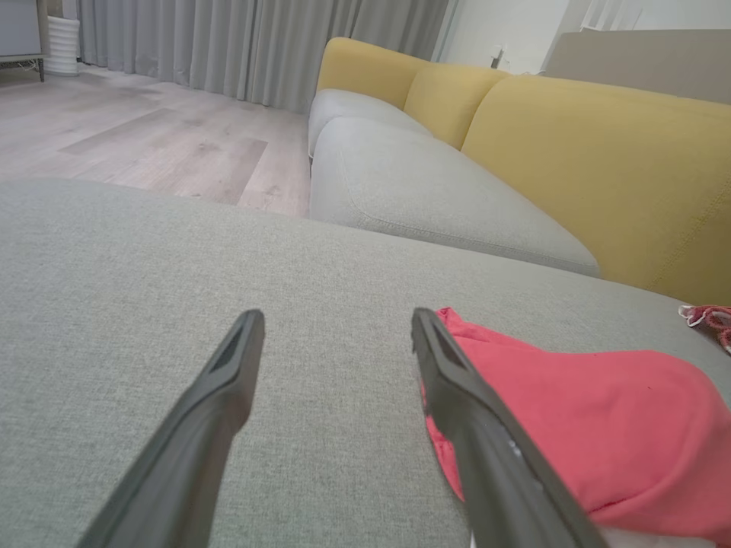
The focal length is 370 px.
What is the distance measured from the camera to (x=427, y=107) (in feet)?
7.095

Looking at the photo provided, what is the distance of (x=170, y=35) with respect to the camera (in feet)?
10.014

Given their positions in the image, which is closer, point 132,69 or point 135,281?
point 135,281

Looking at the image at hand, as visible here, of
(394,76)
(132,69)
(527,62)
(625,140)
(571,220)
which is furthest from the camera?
(132,69)

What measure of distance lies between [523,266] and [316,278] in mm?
311

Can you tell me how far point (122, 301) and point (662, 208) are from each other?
2.924ft

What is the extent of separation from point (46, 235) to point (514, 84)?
61.04 inches

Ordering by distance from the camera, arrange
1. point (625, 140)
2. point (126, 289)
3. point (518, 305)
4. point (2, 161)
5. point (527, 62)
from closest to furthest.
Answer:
point (126, 289), point (518, 305), point (625, 140), point (2, 161), point (527, 62)

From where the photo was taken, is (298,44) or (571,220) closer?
(571,220)

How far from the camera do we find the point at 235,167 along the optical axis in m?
1.697

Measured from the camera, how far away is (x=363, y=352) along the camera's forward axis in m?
0.260

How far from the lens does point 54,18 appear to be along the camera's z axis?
2.232 meters

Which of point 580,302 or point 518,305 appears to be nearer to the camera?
point 518,305

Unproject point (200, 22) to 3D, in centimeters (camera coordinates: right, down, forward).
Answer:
(-137.6, -211.2, 303.0)

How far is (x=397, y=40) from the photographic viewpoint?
328.8 centimetres

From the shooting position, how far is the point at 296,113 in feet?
11.262

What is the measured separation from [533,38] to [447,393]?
7.481 feet

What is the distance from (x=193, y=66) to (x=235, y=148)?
1873 millimetres

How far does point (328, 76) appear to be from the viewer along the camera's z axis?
8.535 ft

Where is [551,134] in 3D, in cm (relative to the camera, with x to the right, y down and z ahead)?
(52.5, -39.6, 110.0)

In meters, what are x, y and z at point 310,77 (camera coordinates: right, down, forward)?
(-0.495, -1.760, 3.339)

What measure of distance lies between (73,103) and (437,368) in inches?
104.91

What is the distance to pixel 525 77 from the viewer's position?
1.431 m
